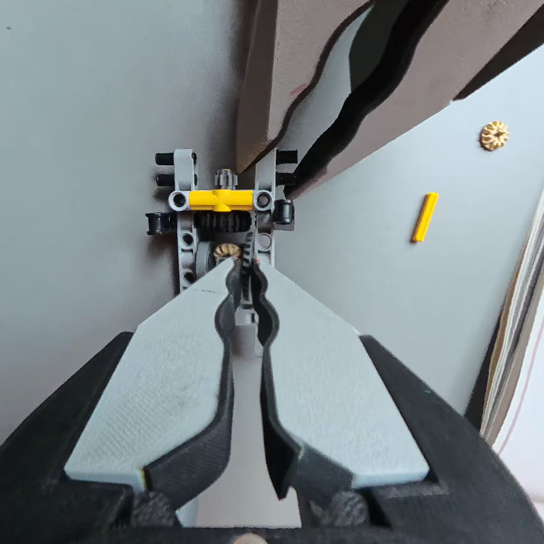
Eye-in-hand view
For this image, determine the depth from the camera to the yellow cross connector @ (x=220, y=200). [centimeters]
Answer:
14.3 centimeters
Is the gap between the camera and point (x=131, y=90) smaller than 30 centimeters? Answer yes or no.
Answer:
Yes
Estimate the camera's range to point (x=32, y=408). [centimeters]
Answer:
15.9 centimeters
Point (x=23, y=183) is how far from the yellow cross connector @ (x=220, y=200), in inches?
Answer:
3.3 inches
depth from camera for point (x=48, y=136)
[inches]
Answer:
6.0 inches
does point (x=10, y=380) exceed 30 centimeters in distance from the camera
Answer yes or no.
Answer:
No
